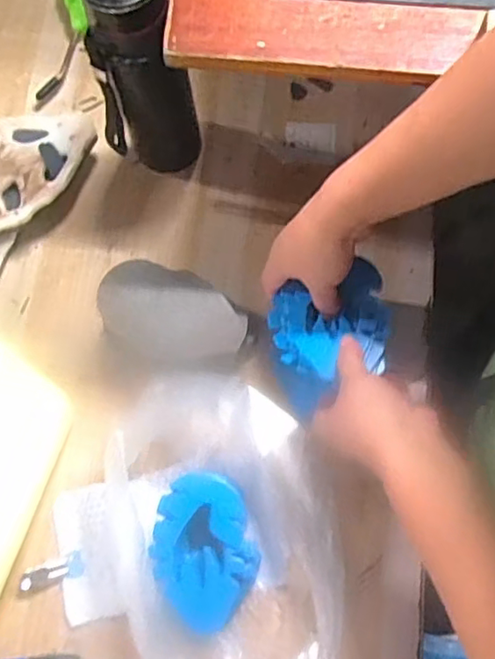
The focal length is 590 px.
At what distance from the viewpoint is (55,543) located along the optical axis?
554 millimetres

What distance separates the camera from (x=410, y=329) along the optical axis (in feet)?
1.938

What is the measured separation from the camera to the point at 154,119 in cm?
61.0

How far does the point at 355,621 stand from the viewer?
531 mm

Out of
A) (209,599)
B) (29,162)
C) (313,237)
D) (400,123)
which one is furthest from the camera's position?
(29,162)

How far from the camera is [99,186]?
0.657 m

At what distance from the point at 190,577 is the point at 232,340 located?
202 millimetres

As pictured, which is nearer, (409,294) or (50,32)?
(409,294)

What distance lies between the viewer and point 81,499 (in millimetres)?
556

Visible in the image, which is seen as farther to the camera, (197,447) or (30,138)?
(30,138)

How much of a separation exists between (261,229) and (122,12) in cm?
25.0

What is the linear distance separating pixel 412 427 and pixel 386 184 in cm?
15.9

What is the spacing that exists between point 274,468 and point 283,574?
117 mm

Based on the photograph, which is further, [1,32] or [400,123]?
[1,32]

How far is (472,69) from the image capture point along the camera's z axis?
322 mm

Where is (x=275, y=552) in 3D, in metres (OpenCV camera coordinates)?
(0.026, 0.207, 0.539)

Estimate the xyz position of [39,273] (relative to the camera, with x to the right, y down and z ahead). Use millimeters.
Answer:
(-216, -57, 628)

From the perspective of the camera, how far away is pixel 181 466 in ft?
1.862

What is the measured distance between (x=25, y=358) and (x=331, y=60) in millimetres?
402

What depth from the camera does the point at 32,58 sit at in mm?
707

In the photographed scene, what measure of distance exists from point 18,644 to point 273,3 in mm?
565

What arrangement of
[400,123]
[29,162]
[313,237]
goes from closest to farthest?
[400,123]
[313,237]
[29,162]

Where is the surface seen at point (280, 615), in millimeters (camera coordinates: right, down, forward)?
(30, 263, 531)
